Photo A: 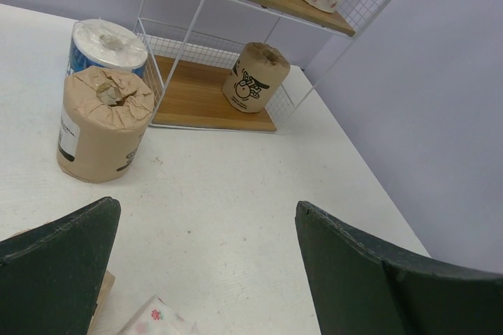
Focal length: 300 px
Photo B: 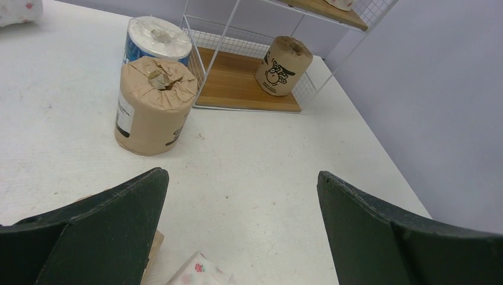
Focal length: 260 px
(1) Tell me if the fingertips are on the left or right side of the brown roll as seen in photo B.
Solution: Right.
